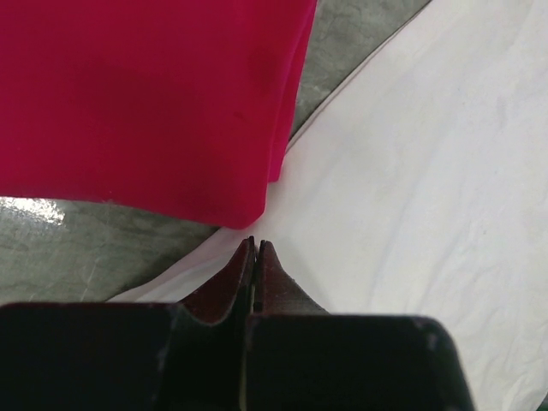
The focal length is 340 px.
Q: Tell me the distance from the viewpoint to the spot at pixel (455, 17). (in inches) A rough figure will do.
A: 9 in
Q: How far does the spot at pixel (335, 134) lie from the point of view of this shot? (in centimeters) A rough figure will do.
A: 21 cm
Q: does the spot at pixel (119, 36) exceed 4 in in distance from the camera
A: Yes
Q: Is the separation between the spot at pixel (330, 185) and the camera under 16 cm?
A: No
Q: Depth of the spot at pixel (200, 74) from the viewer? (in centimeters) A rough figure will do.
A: 15 cm
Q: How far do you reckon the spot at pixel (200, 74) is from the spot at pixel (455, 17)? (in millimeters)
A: 182 mm
